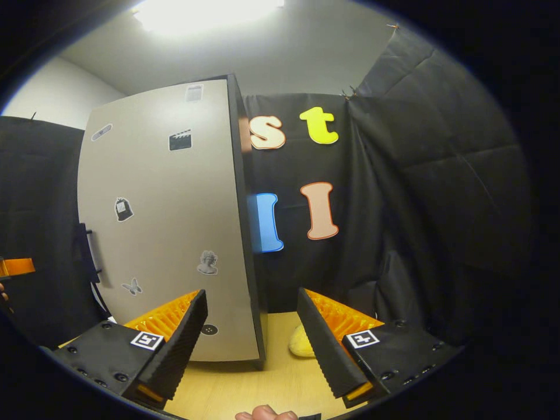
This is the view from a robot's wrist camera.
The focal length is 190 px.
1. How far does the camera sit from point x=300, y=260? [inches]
36.1 in
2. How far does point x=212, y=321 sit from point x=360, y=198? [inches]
38.0 in
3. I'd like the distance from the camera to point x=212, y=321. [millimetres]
309 mm
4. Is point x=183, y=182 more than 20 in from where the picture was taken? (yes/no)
no
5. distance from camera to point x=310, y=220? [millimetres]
936 mm
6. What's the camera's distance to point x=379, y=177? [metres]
0.902 m
